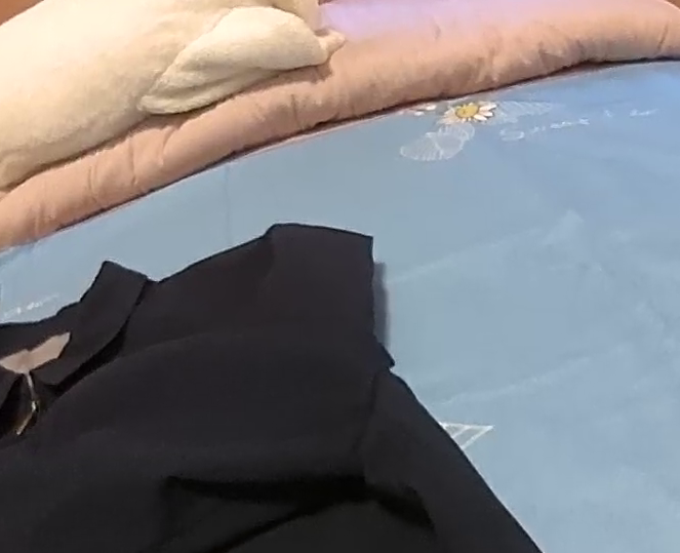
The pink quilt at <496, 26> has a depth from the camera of 0.695 meters.
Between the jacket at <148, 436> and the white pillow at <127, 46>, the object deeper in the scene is the white pillow.
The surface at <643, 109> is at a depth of 0.555 meters.
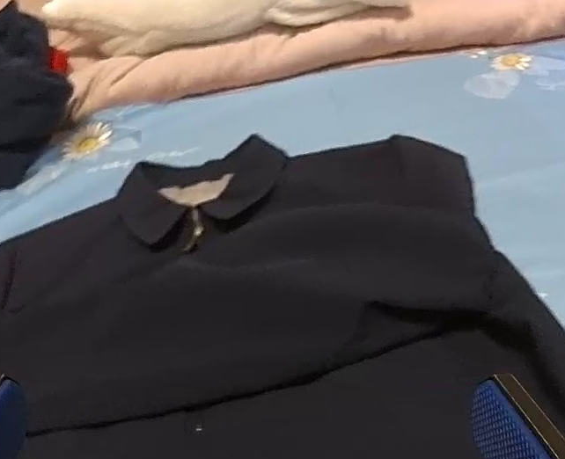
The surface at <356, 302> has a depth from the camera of 0.331 meters.
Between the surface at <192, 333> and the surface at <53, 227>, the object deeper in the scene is the surface at <53, 227>.
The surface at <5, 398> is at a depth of 0.100 meters.
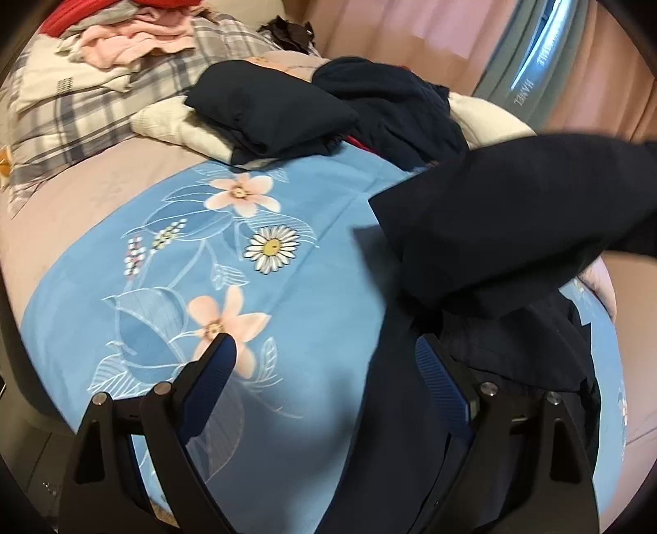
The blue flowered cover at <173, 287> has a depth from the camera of 0.207 meters.
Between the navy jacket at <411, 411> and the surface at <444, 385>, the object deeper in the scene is the navy jacket at <411, 411>.
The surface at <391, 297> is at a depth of 0.276 meters.
